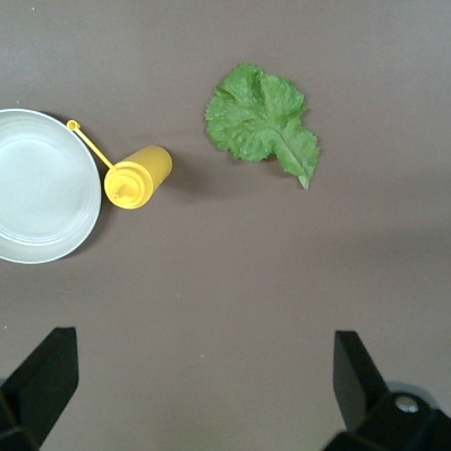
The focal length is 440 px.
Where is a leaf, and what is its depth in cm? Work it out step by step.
Pixel: (254, 110)
Edges: (212, 96), (317, 143)
Apparent span = sqrt((317 - 212)**2 + (143 - 96)**2) = 115 px
True span ~ 14.1 cm
Depth = focal length * true span / apparent span = 440 * 14.1 / 115 = 53.9 cm
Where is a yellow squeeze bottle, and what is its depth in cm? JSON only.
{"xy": [134, 178], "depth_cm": 41.0}
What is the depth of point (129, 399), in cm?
62.1
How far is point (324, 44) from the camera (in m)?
0.530
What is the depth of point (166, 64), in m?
0.536
